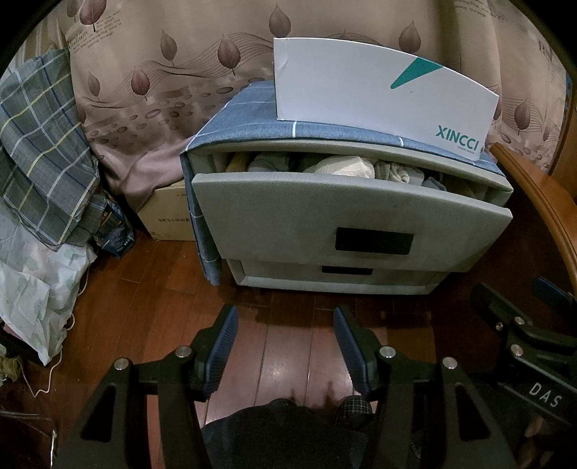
Question: Quick one: depth of pixel (x=427, y=368)? Tell me briefly.
Answer: About 6.4 centimetres.

Question: How far is pixel (x=405, y=104) from me, looking through this camera? Tell me briefly.
Answer: Pixel (x=405, y=104) sits about 19.3 centimetres away.

Question: Is the camera more than 13 centimetres away from pixel (x=364, y=102)?
Answer: yes

Question: Pixel (x=303, y=235) and pixel (x=358, y=369): which one is nearer to the camera? Tell me briefly.
Answer: Pixel (x=358, y=369).

Question: Guess how far pixel (x=139, y=162) is from the lens. Tell me briefly.
Answer: That's 55.6 centimetres.

Question: I want to know how far pixel (x=170, y=228) is from the camera. Tell me briefly.
Answer: Estimated at 67.0 centimetres.

Question: Straight-line distance, pixel (x=303, y=235) to pixel (x=170, y=228)? Tell me briefly.
Answer: Close to 57.0 centimetres.

Question: How distant is pixel (x=358, y=369) from pixel (x=364, y=102)? Tell me briefly.
Answer: About 26.1 centimetres.

